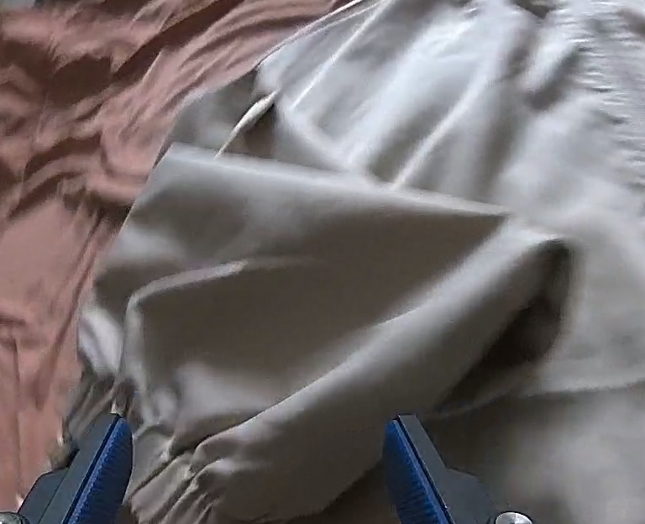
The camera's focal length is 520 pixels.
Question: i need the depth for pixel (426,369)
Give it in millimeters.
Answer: About 154 mm

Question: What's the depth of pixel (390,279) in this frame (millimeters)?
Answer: About 176 mm

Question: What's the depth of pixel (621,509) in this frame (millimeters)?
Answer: About 132 mm

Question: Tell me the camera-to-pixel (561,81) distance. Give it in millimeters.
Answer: About 246 mm

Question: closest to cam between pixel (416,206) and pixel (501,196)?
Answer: Pixel (416,206)

